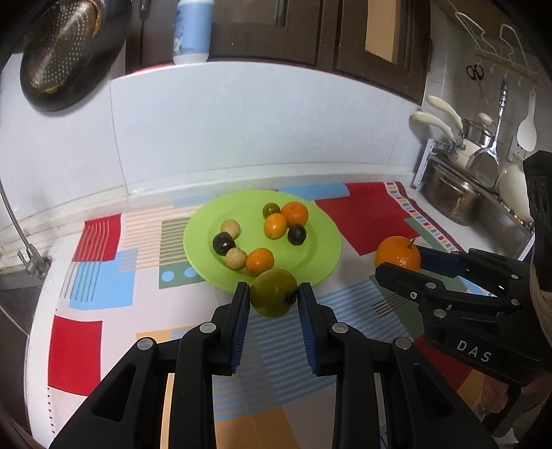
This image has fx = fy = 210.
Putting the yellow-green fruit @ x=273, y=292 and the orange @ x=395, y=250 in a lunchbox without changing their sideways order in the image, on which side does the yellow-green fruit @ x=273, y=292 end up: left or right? left
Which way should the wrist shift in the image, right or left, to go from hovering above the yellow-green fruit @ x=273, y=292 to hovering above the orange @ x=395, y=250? right
